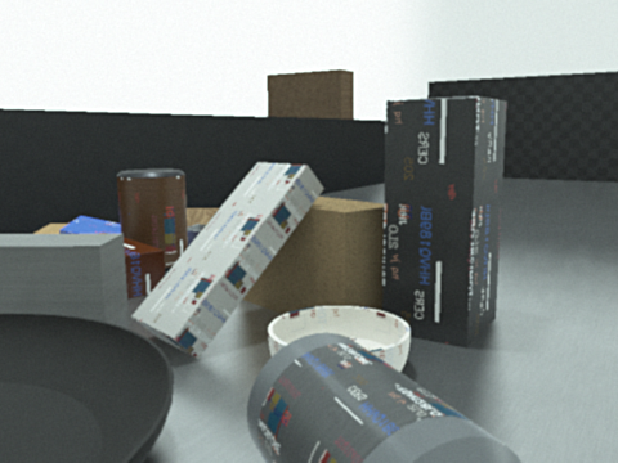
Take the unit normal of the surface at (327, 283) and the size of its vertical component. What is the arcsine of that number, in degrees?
0
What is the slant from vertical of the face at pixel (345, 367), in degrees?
83
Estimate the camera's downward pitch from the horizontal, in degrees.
10
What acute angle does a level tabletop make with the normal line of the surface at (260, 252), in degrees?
0
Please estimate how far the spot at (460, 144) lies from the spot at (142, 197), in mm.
364
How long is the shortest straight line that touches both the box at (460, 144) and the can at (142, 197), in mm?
284
